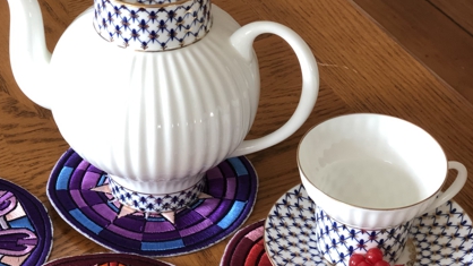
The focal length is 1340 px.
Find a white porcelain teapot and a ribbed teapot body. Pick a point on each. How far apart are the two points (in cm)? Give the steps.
White porcelain teapot: pixel (148, 71), depth ≈ 82.4 cm
Ribbed teapot body: pixel (153, 103), depth ≈ 82.7 cm
Difference in the image plane ≈ 1.9 cm
Depth difference = 82.7 - 82.4 = 0.3 cm
Distance = √(difference in the image plane² + depth difference²) = √(1.9² + 0.3²) = 1.9 cm
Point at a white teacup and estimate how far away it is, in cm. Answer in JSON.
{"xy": [372, 181], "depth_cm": 87.1}
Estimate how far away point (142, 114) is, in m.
0.83
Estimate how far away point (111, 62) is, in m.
0.83
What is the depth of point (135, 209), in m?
0.91
